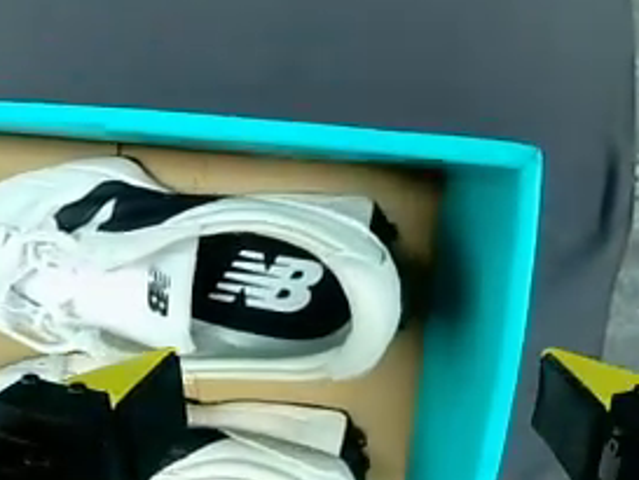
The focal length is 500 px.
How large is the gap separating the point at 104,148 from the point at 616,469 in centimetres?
31.7

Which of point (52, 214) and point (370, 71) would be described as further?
point (370, 71)

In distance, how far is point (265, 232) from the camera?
0.21 metres

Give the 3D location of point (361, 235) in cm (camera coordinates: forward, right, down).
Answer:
(22.6, 1.9, -0.2)

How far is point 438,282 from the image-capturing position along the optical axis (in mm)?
283

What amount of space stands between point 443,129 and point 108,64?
0.23 m

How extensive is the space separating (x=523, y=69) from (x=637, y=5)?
116 millimetres

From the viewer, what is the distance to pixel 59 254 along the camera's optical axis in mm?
221

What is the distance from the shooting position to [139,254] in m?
0.20

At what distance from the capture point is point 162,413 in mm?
102

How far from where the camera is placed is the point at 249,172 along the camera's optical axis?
29.8 cm

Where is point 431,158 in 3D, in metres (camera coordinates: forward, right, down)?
(0.163, 0.038, -0.027)

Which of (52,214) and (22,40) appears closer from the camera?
(52,214)

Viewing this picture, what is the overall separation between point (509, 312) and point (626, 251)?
0.20 m

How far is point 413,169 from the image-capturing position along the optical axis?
0.29m

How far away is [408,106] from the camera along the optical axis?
294mm

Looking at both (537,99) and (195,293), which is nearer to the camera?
(195,293)
